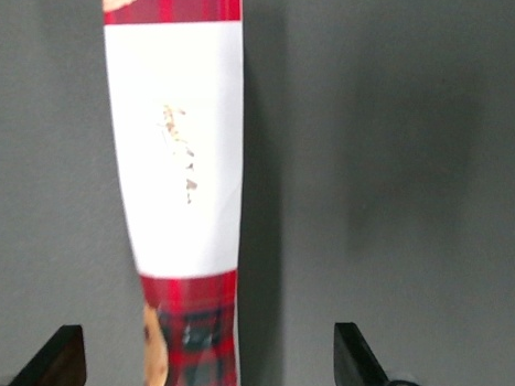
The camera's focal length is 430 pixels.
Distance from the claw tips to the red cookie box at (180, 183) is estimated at 57 millimeters.
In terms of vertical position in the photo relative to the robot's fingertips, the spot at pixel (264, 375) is further down.
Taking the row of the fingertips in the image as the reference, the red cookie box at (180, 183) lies above it.
